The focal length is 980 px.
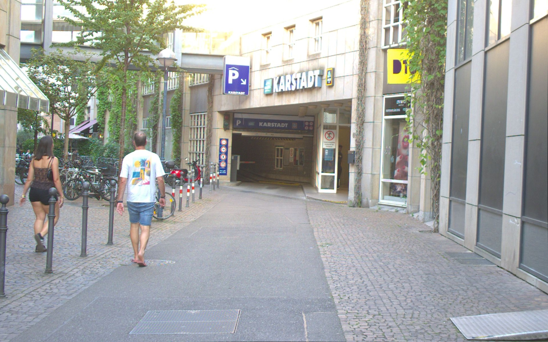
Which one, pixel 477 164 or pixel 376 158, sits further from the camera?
pixel 376 158

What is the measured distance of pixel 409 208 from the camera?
88.4 feet

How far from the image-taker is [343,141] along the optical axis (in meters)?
35.3

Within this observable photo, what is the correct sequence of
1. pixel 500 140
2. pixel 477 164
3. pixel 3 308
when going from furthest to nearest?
1. pixel 477 164
2. pixel 500 140
3. pixel 3 308

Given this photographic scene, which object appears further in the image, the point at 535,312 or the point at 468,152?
the point at 468,152

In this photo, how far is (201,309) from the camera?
9634 mm

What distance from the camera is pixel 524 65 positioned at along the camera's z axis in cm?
1255

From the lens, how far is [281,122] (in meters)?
43.1

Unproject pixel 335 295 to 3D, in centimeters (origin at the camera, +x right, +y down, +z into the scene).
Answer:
(68, 137, 1049)

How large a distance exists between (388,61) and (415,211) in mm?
4827

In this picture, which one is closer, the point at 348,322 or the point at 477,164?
the point at 348,322

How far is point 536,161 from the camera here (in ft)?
38.4

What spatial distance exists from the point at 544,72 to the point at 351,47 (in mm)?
19379

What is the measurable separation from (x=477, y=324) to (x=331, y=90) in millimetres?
23445

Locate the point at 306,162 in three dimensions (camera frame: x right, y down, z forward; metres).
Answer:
(1.67, -0.22, 47.04)

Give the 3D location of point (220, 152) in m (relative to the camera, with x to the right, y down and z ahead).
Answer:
(-2.30, -0.66, 43.45)

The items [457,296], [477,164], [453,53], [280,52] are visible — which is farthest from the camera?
[280,52]

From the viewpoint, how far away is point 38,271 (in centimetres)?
1225

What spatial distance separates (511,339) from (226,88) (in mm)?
35485

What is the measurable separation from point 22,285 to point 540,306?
566 cm

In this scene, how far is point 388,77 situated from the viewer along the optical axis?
28.3m

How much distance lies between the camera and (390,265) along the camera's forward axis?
13487 millimetres

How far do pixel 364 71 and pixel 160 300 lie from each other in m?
20.2
